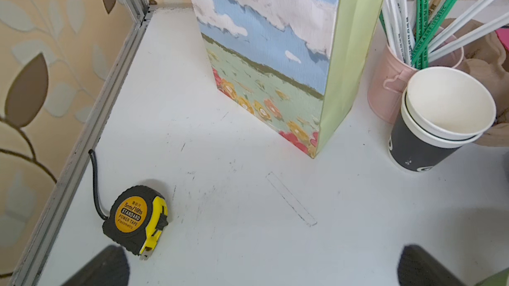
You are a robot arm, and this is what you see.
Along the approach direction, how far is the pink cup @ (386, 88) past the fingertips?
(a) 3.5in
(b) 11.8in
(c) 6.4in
b
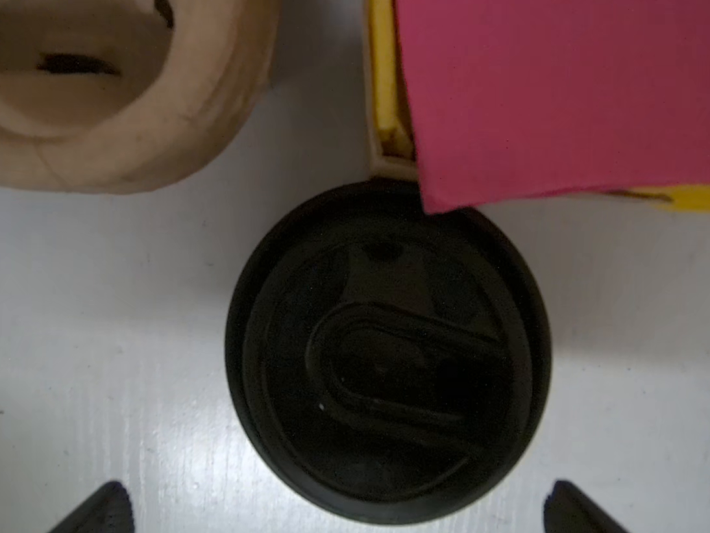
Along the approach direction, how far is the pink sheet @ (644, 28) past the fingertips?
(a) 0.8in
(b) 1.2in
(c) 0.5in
b
